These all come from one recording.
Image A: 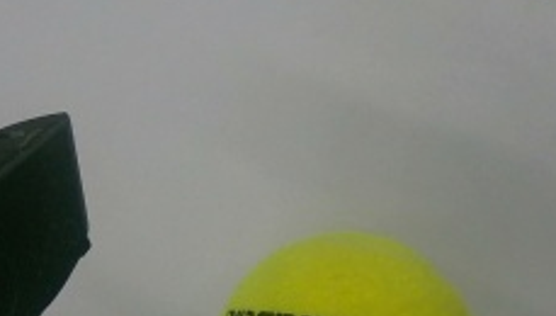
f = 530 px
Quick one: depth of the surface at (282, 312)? The camera is 11.2 cm from the surface at (282, 312).
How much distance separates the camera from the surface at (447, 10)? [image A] I'd estimate 20.9 cm.
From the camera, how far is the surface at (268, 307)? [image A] The camera is 11.5 cm from the surface at (268, 307).
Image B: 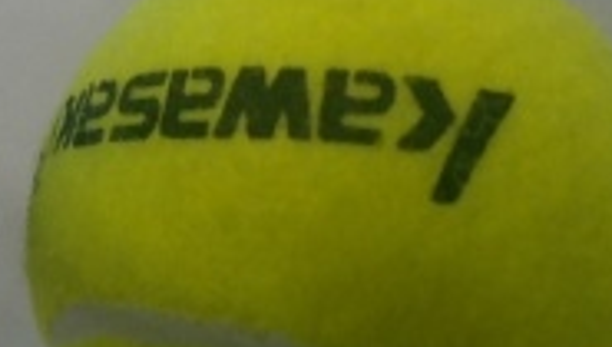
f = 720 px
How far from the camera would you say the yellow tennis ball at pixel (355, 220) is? It's 5.0 cm away.
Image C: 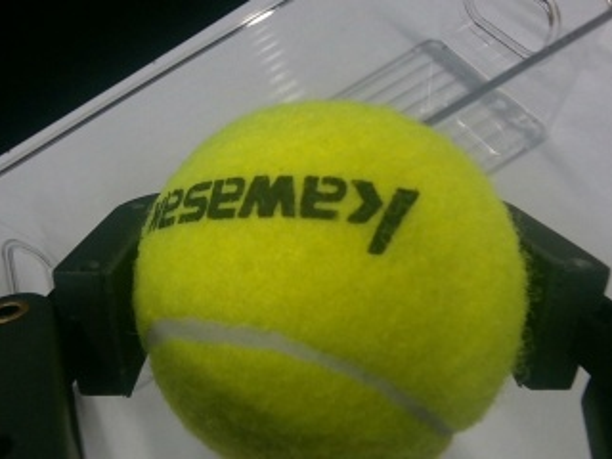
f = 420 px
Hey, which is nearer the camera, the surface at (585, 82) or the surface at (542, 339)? Closer: the surface at (542, 339)
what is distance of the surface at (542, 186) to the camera It's roughly 20.6 cm from the lens.
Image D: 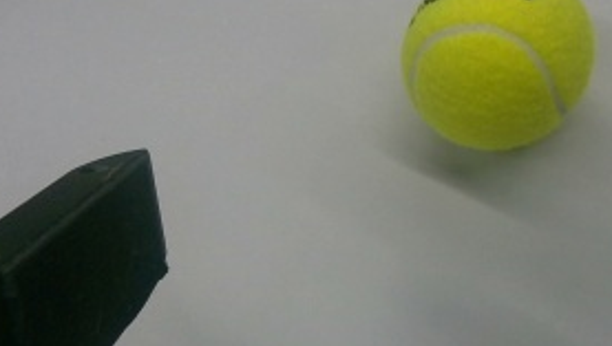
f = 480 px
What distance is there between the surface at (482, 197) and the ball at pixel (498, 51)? They're about 6.3 cm apart.
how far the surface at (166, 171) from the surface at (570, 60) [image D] Best guess: 17.8 cm.
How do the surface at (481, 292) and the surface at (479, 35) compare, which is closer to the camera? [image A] The surface at (481, 292) is nearer.
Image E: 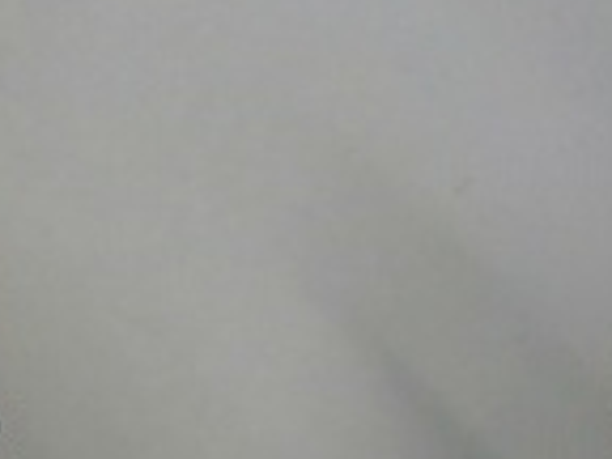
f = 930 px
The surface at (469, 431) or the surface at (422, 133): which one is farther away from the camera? The surface at (422, 133).
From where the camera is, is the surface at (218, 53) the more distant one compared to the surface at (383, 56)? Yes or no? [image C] No.
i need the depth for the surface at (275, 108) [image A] Looks like 20.9 cm.
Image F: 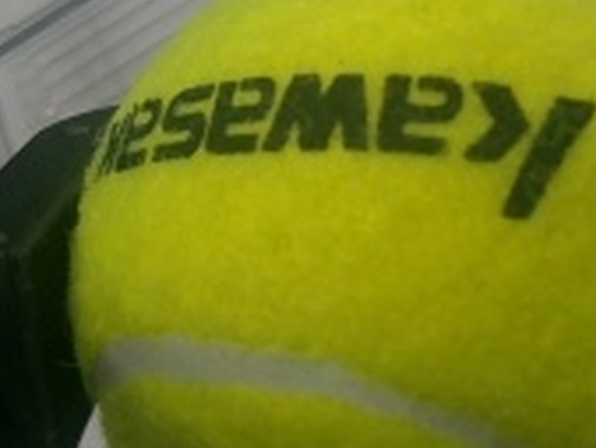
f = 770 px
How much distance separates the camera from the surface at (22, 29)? Depth: 27.7 cm.
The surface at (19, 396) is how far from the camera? Its depth is about 7.8 cm.
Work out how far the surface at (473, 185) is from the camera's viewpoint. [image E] Its depth is about 19.3 cm.
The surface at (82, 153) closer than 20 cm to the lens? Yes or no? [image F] Yes.
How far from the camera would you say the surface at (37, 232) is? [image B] I'd say 6.5 cm.
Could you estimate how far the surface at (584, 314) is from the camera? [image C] Roughly 7.6 cm from the viewpoint.
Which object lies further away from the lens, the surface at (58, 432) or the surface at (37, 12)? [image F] I think the surface at (37, 12).
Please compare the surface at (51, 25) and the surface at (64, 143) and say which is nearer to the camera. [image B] That's the surface at (64, 143).
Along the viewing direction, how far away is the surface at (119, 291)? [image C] About 7.3 cm from the camera.
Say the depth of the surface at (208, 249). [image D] Roughly 20.9 cm.
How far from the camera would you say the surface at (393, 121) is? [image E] Looks like 20.5 cm.
